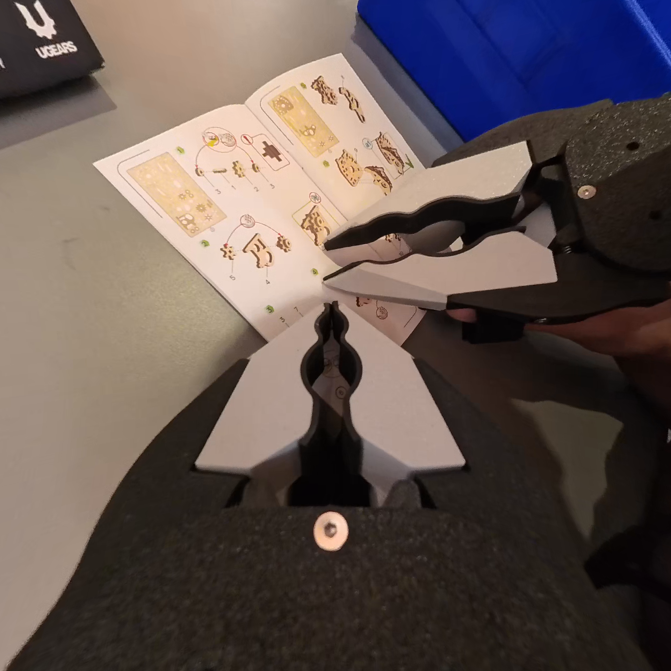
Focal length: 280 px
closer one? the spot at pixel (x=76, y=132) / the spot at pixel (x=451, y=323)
spot at pixel (x=76, y=132)
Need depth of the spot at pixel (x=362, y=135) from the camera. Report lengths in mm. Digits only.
194
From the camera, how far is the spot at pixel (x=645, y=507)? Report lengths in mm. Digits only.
223
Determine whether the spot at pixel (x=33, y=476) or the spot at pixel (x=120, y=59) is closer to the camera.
spot at pixel (x=33, y=476)
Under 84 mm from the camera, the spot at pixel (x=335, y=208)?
no
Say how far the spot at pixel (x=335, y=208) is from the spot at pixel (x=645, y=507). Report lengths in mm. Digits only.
330
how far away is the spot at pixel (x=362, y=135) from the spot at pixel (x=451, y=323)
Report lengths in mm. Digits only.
142
